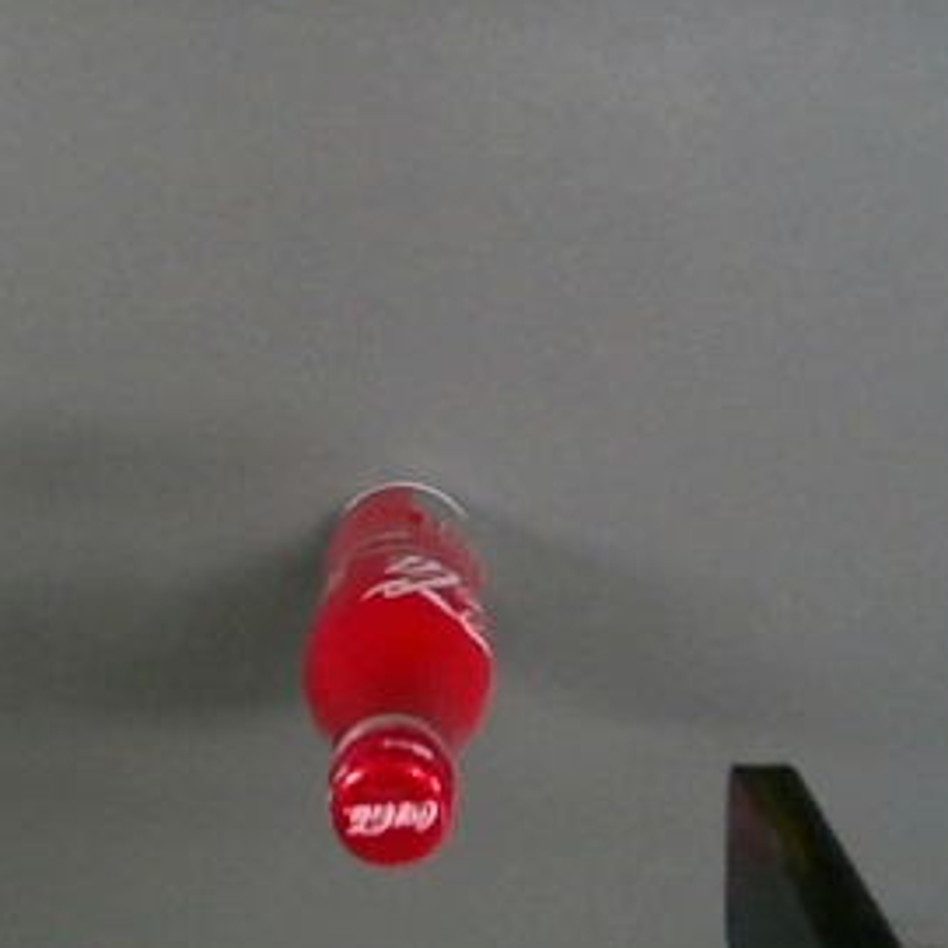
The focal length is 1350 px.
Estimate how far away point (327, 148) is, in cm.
45.8
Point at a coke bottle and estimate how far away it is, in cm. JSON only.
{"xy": [397, 648], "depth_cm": 34.3}
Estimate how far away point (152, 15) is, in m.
0.452
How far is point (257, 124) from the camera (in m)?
0.457
